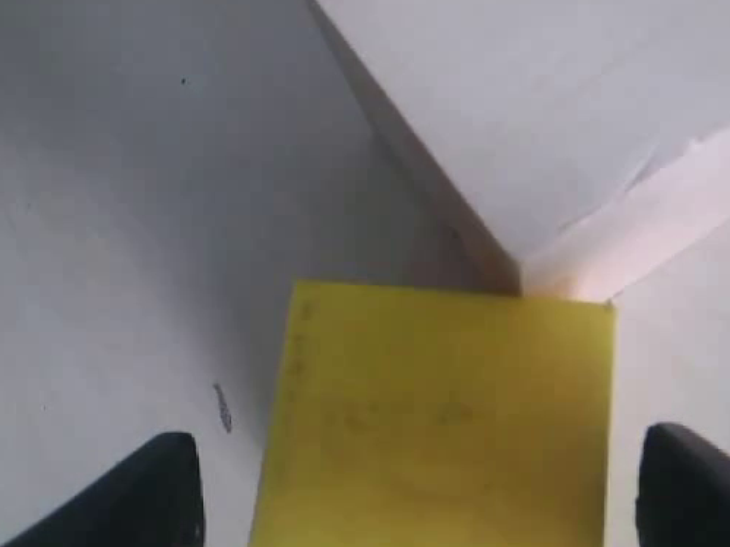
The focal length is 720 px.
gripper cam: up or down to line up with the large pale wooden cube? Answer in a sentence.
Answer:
In the camera picture, the vertical way to aim at the large pale wooden cube is up.
